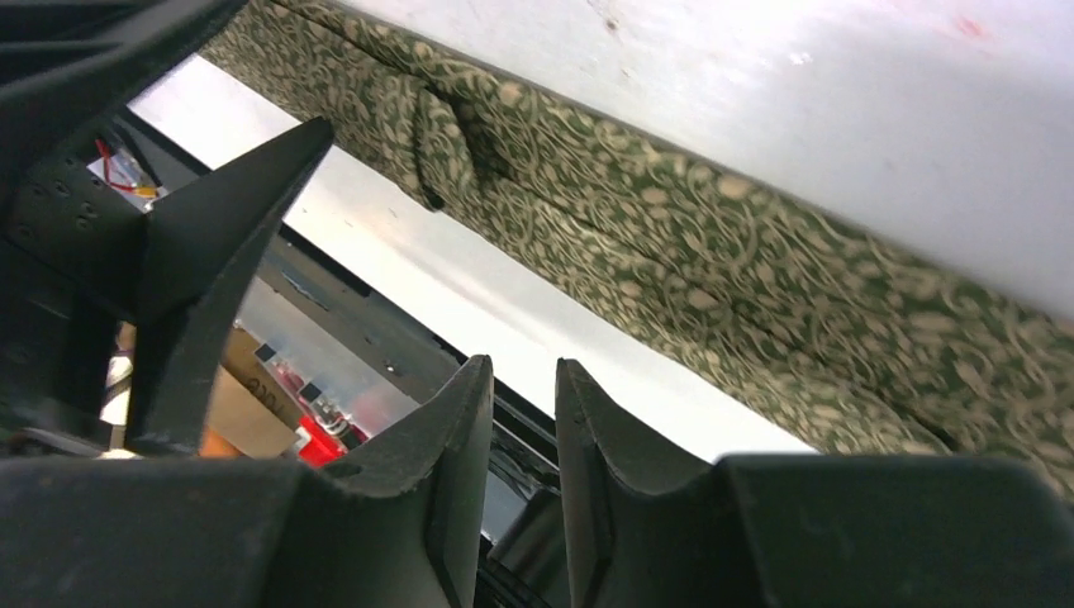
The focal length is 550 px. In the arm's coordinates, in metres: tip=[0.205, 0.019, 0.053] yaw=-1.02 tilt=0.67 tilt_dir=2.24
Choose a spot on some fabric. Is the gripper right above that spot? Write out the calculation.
Fabric: at (889, 360)
Spot straight below the gripper: (594, 289)
Error right in the image ≈ 0.070 m
Error up in the image ≈ 0.033 m (measured in the arm's xy plane; from this camera angle, the point appears below the landing spot)
Image right, in the arm's axes = (cos(yaw), sin(yaw)) = (cos(-1.02), sin(-1.02)) = (0.523, -0.852)
Image up, in the arm's axes = (-sin(yaw), cos(yaw)) = (0.852, 0.523)
Move = error right × image right + error up × image up = 0.070 × (0.523, -0.852) + 0.033 × (0.852, 0.523) = (0.065, -0.042) m
Goal = tip + move = (0.205, 0.019) + (0.065, -0.042) = (0.270, -0.023) m
Length of the move = √(0.065² + (-0.042)²) = 0.077 m
Lined up (within 0.02 m)? 0.077 ≥ 0.02, so no
